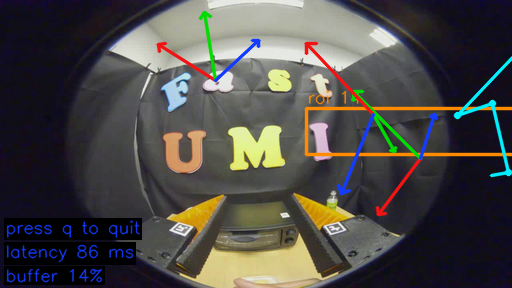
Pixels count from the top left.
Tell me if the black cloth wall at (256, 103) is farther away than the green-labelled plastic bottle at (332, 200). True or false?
True
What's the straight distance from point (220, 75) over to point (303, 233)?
Around 1157 mm
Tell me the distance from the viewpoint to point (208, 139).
Around 791 mm
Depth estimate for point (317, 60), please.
Around 1047 mm
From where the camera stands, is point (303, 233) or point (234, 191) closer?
Point (303, 233)
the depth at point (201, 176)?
Around 738 mm
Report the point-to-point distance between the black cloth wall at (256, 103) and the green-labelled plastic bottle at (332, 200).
Around 836 mm
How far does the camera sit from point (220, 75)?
Around 874 mm
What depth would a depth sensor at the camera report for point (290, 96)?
Around 922 mm
